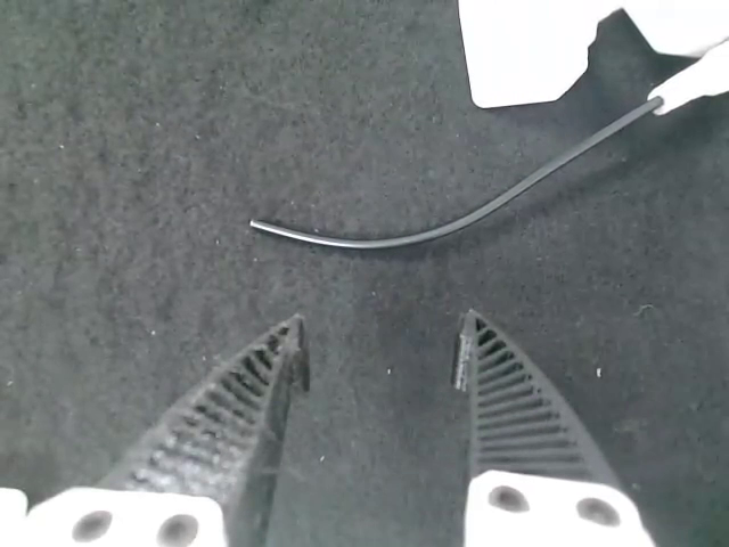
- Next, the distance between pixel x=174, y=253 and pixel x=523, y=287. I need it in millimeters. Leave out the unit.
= 107
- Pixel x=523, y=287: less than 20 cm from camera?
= Yep.
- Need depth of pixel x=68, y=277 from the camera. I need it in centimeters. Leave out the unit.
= 16.2
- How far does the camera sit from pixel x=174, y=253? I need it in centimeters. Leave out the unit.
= 16.1
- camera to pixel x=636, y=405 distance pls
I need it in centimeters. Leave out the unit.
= 14.8
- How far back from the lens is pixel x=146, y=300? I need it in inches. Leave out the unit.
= 6.3
